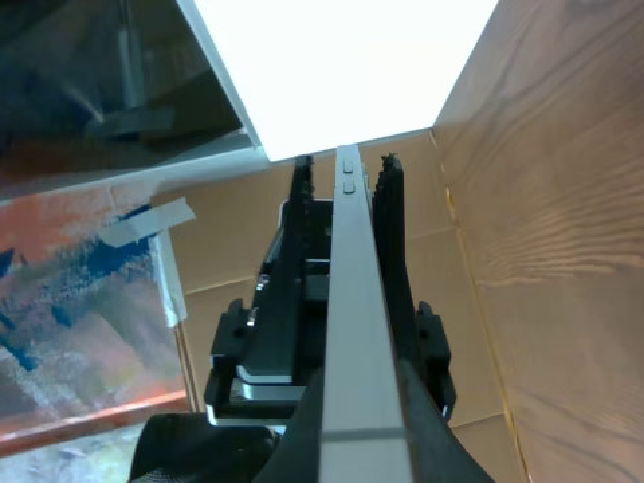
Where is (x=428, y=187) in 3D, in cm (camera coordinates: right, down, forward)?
(22.3, -11.3, 89.1)

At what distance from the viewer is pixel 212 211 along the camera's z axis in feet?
2.95

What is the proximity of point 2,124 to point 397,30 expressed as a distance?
2.619 ft

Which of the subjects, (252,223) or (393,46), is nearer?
(393,46)

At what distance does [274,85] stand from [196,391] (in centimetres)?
57.6

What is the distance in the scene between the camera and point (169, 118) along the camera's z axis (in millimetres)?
876

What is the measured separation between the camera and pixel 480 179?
70.4cm

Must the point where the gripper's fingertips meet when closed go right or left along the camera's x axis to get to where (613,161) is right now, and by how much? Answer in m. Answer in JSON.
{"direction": "right", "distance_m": 0.264}

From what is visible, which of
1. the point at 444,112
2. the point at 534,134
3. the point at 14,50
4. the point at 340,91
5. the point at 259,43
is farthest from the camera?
the point at 14,50

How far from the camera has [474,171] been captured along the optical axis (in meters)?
0.72

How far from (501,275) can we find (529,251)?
0.13 m

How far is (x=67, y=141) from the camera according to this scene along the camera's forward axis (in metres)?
0.90

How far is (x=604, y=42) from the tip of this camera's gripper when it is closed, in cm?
41.3

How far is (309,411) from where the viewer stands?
76 mm

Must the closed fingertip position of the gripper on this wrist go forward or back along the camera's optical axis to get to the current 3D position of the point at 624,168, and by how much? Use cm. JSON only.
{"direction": "forward", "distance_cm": 27.6}

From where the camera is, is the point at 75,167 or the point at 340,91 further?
the point at 75,167

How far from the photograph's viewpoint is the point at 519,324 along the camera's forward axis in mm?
681

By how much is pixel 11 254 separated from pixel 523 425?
101.1 cm

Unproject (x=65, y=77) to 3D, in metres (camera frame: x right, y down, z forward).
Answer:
(-0.505, -0.325, 0.890)

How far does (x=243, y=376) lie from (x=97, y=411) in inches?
32.59

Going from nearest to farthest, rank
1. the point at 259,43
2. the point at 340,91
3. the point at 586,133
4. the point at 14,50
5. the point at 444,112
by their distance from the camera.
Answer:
the point at 586,133, the point at 259,43, the point at 340,91, the point at 444,112, the point at 14,50

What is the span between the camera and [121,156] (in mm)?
901

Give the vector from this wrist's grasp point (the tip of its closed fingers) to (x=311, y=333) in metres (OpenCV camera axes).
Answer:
(-0.011, 0.002, 0.081)

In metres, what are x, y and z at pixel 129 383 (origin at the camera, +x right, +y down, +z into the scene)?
(-0.358, 0.265, 0.841)

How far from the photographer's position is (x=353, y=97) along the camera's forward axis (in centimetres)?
72.9

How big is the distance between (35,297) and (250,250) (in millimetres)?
406
